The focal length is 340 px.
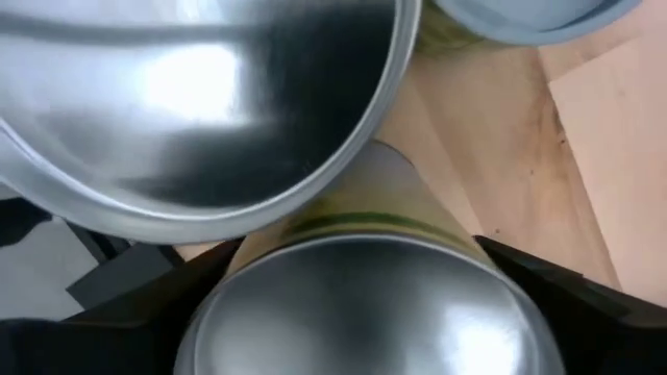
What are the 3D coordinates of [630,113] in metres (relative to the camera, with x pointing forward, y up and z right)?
(0.133, 0.031, 0.119)

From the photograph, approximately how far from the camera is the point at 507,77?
5.16 inches

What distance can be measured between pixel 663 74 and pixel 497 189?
0.073 metres

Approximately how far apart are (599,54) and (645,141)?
1.63 inches

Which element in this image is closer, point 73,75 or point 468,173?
point 73,75

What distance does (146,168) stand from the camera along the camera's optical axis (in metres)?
0.046

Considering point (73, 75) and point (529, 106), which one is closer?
point (73, 75)

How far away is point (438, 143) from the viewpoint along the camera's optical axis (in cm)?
14.0

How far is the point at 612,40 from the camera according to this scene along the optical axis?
0.413 ft

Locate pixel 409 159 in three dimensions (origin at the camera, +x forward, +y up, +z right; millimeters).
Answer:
(141, 13, 32)

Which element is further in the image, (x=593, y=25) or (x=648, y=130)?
(x=648, y=130)

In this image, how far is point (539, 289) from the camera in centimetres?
7.5

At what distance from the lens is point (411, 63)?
131 mm

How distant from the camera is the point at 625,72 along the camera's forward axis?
0.129 m

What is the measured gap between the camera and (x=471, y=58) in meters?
0.130

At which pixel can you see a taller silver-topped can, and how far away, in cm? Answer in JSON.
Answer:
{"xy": [188, 94], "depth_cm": 4.5}

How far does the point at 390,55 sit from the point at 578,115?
0.128m

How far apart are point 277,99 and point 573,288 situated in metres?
0.069
